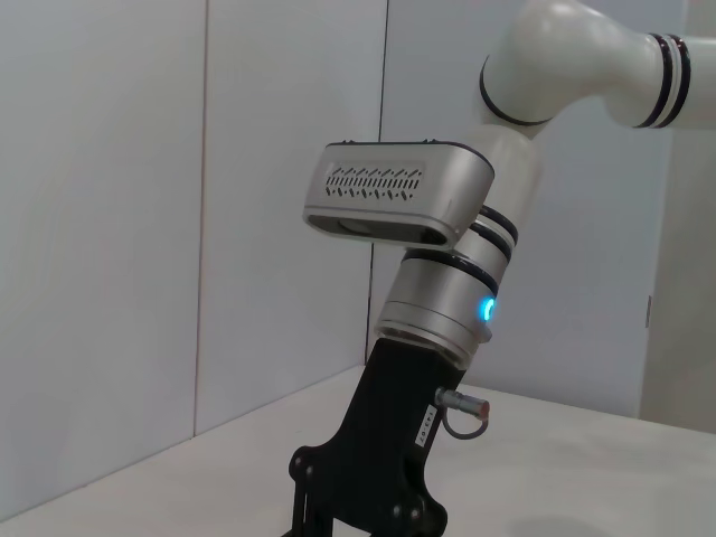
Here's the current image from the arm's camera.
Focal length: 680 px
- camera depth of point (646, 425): 86.7 centimetres
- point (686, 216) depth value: 126.7 centimetres
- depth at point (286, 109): 80.1 centimetres
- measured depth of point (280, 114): 79.0 centimetres
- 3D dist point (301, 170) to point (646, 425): 53.8 centimetres
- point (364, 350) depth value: 106.8 centimetres
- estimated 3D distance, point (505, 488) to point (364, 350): 44.3 centimetres
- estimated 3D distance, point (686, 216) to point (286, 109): 83.9 centimetres
